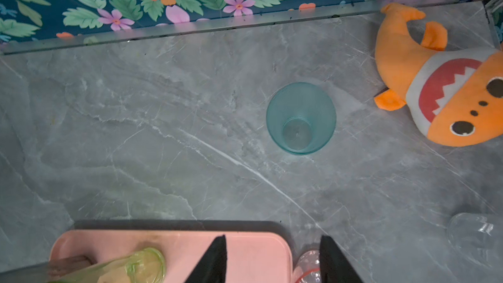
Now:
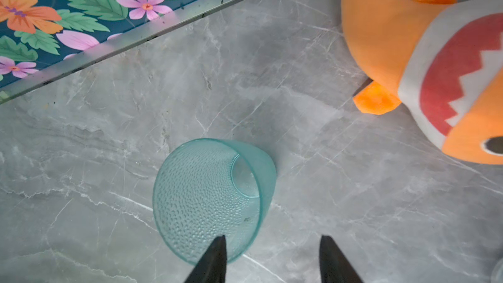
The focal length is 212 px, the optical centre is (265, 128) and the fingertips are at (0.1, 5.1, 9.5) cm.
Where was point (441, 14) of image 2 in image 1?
[435, 55]
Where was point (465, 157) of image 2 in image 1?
[440, 139]
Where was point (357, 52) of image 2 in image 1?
[383, 67]
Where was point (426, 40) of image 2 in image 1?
[426, 66]
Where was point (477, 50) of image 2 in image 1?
[453, 73]
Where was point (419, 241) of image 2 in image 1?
[404, 198]
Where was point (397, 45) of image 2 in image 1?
[409, 66]
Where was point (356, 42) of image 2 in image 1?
[383, 61]
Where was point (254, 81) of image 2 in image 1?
[308, 73]
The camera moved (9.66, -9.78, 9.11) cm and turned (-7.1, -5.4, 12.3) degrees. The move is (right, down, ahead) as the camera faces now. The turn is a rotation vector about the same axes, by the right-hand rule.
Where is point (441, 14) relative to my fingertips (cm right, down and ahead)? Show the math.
In image 1: (435, 55)
Lens distortion: small
Without the rotation = (435, 55) rotated by (7.1, 5.4, -12.3) degrees = (458, -27)
Shift in y = -27 - 14 = -41 px
Pixels from centre = -27 - 128 = -155 px
Depth = (focal length * move down - pixels from centre * move ahead) / shift = (212 * (-9.78) - (-155) * 9.11) / (-41) = (-2073.36 - (-1412.05)) / (-41) = -661.31 / (-41) = 16.1 cm
Right of the camera ≈ 13.3 cm
Down from the camera ≈ -8.1 cm
Offset = (right, down, depth) - fingertips = (13.3, -8.1, 16.1) - (0.1, 5.1, 9.5) = (13.2, -13.2, 6.6) cm
Between the fingers? no
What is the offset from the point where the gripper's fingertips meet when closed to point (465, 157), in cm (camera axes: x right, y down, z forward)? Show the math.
In image 1: (440, 139)
Lens distortion: small
Without the rotation = (440, 139) rotated by (7.1, 5.4, -12.3) degrees = (474, 69)
Shift in y = 69 - 157 = -88 px
Pixels from centre = 69 - 128 = -59 px
Depth = (focal length * move down - pixels from centre * move ahead) / shift = (212 * (-9.78) - (-59) * 9.11) / (-88) = (-2073.36 - (-537.49)) / (-88) = -1535.87 / (-88) = 17.5 cm
Right of the camera = (x - centre x) * depth / focal length = (465 - 265) * 17.5 / 212 = 16.5 cm
Down from the camera = (y - centre y) * depth / focal length = (157 - 128) * 17.5 / 212 = 2.4 cm
Offset = (right, down, depth) - fingertips = (16.5, 2.4, 17.5) - (0.1, 5.1, 9.5) = (16.4, -2.7, 8.0) cm
Between the fingers? no
